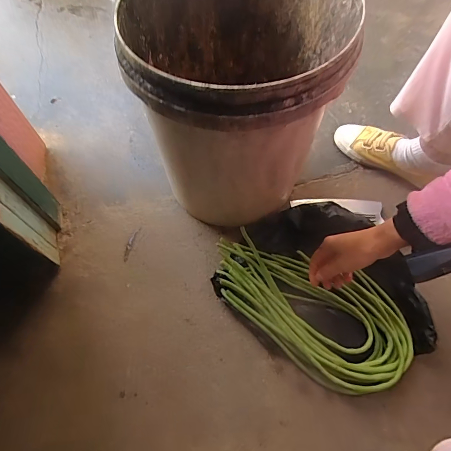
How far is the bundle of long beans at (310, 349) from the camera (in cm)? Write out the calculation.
Edge pixels: (220, 240), (388, 388)
True span ≈ 38.5 cm
Span in the image = sqrt((388 - 220)^2 + (388 - 240)^2) = 224 px
Focal length ≈ 340 px
Distance = focal length * true span / span in the image = 340 * 38.5 / 224 = 58.4 cm
